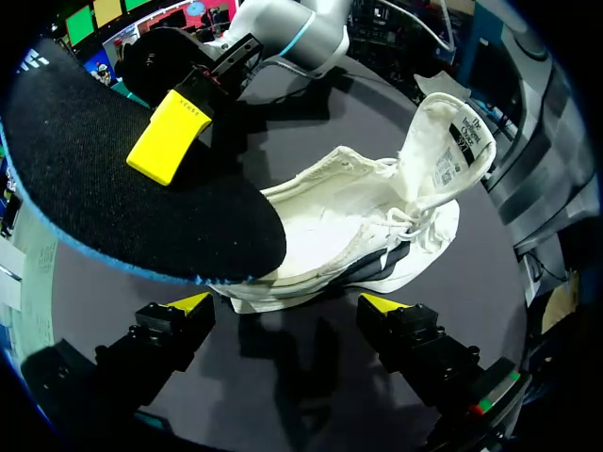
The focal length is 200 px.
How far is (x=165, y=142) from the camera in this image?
0.06 metres

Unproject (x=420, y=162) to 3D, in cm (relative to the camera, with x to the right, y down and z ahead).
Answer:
(9.7, -4.9, 12.6)

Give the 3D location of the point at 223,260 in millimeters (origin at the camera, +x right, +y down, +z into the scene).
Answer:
(-26, 13, 70)

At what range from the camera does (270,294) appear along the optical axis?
128mm

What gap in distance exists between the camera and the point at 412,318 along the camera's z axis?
64mm

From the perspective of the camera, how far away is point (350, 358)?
16.2 cm

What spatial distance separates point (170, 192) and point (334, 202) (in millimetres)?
141

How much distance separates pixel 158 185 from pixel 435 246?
21.7 cm

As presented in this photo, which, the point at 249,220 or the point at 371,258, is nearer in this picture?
the point at 249,220

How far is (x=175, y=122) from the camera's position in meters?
0.07

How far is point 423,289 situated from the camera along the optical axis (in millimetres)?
190

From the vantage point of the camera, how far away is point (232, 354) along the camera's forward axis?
0.16 meters

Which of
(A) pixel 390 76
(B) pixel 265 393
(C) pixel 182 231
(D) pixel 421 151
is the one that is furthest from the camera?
(A) pixel 390 76

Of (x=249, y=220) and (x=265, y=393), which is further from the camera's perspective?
(x=265, y=393)

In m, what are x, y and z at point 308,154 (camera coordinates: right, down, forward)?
(0.020, -0.105, 0.284)

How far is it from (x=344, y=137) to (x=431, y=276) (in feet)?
0.83

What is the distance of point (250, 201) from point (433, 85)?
8.112ft

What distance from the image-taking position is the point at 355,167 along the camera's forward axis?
13.2cm

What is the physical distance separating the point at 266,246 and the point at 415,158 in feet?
0.42

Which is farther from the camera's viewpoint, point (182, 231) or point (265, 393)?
point (265, 393)

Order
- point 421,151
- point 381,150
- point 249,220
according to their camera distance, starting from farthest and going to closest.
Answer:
point 381,150, point 421,151, point 249,220

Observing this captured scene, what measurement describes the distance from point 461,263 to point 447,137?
195mm

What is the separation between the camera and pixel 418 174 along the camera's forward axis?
0.13 m
